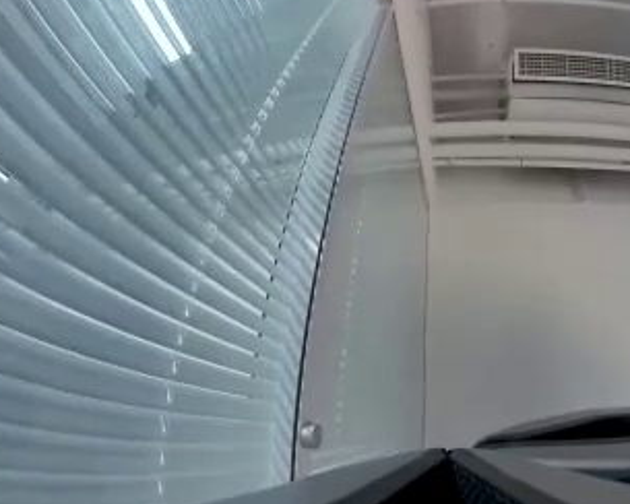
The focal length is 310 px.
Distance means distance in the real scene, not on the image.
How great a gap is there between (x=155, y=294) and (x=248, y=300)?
105mm

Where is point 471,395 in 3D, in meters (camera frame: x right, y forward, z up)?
(0.638, 1.125, -0.625)

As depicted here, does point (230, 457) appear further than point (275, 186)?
No

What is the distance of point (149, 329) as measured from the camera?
20.7 centimetres

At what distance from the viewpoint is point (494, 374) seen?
1123mm

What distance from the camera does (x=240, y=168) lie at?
0.984 feet

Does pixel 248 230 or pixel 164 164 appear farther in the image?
pixel 248 230

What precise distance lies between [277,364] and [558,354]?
134.0 cm

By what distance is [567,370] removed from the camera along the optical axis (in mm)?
987

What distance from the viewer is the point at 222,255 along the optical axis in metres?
0.278

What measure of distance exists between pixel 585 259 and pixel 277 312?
5.330 feet

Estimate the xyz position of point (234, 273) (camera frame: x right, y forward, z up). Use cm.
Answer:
(-7.2, 29.1, -1.8)

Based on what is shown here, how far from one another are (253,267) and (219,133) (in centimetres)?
12.4

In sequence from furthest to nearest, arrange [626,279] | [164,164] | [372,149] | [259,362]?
1. [626,279]
2. [372,149]
3. [259,362]
4. [164,164]

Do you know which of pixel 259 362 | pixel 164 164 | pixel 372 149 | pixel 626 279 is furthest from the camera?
pixel 626 279

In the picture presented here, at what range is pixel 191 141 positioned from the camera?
0.803 ft

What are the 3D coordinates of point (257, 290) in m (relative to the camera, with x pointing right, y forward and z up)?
(-0.057, 0.320, -0.037)

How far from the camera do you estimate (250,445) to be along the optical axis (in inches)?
11.01

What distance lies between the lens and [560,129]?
1168 millimetres

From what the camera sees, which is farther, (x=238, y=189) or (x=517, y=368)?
(x=517, y=368)

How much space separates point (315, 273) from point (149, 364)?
0.830 ft

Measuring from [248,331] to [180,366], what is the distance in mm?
85

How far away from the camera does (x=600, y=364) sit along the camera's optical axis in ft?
3.035
